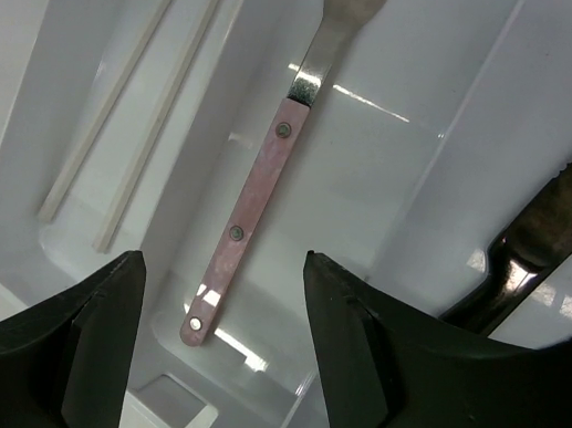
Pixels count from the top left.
Input: Quick one: tapping the handle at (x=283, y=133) to move it farther from the white strip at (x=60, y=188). left or right side, as seen in the image?
Output: left
Input: Would a robot that believes the handle is further left than the white strip in this view be mistaken?
Output: yes
